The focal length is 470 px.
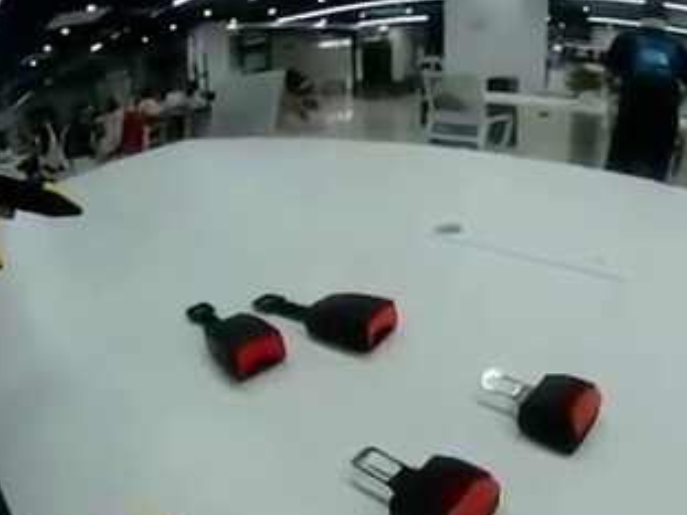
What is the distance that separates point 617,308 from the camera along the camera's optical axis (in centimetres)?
42.2

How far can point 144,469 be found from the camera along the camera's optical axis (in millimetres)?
283

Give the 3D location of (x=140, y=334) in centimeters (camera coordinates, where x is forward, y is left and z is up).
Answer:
(46.0, 21.8, -7.4)

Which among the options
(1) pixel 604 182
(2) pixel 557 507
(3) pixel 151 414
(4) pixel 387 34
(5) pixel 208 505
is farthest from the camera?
(4) pixel 387 34

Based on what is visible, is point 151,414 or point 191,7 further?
point 191,7

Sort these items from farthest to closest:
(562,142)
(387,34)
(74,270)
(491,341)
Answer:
(387,34), (562,142), (74,270), (491,341)

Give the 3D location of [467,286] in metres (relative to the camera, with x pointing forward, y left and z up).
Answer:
(0.493, -0.133, -0.030)

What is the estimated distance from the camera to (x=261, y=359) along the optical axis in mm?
374

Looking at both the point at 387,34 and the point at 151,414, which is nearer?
the point at 151,414

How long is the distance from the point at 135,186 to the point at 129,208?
282 mm

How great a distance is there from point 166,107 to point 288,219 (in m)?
4.867

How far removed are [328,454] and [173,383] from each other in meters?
0.165

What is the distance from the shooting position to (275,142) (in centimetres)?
164.4

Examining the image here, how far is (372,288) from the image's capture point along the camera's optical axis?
50.6cm

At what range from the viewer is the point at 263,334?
1.258 feet

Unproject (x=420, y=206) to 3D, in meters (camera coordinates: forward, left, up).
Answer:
(0.775, -0.127, 0.086)

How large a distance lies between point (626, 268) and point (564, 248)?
0.090 m

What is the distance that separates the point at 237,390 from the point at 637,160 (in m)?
2.705

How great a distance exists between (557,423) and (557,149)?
9.785 feet

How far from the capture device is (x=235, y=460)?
28.7 centimetres

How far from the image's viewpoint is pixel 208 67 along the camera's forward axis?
6054mm

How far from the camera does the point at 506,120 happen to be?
9.813 feet

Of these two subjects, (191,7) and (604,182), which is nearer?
(604,182)
